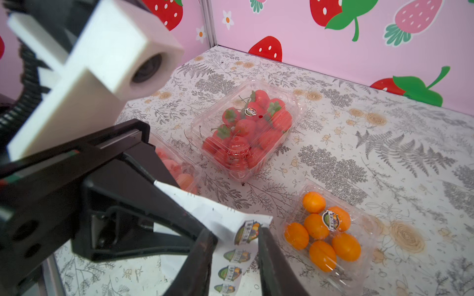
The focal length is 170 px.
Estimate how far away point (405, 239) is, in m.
0.238
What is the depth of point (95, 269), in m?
0.254
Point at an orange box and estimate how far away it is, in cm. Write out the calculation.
Pixel: (323, 230)
Opposite edges: (314, 268), (352, 205)
Span in the image = √((352 − 314)² + (268 − 205)²) = 74 px
Actual span ≈ 10.7 cm
Distance from the camera = focal length × actual span / span in the image = 170 × 10.7 / 74 = 24.6 cm
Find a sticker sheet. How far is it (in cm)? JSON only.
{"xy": [205, 210], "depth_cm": 9.7}
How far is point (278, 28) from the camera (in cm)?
55.9
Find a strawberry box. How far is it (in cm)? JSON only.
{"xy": [246, 131], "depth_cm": 31.2}
